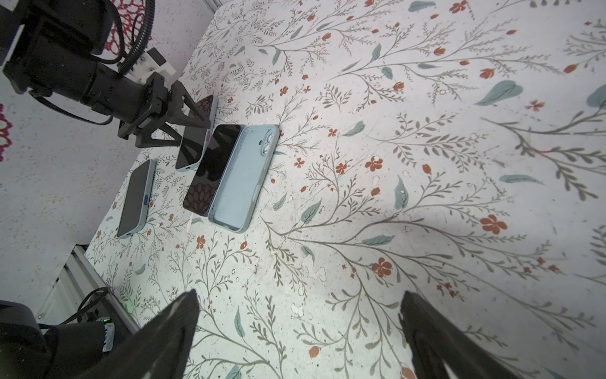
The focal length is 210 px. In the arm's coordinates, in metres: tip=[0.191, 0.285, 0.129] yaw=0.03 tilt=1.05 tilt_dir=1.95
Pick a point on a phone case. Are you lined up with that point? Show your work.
Phone case: pixel (232, 207)
Spot straight below the gripper: (366, 303)
Error right in the image ≈ -0.168 m
Error up in the image ≈ 0.114 m
Image right, in the arm's axes = (cos(yaw), sin(yaw)) = (cos(0.03), sin(0.03)) = (1.000, 0.030)
Image up, in the arm's axes = (-sin(yaw), cos(yaw)) = (-0.030, 1.000)
Move = error right × image right + error up × image up = -0.168 × (1.000, 0.030) + 0.114 × (-0.030, 1.000) = (-0.171, 0.109) m
Target = tip + move = (0.191, 0.285) + (-0.171, 0.109) = (0.020, 0.394) m
Distance to move = √((-0.171)² + 0.109²) = 0.203 m
Lined up (within 0.02 m)? 0.203 ≥ 0.02, so no
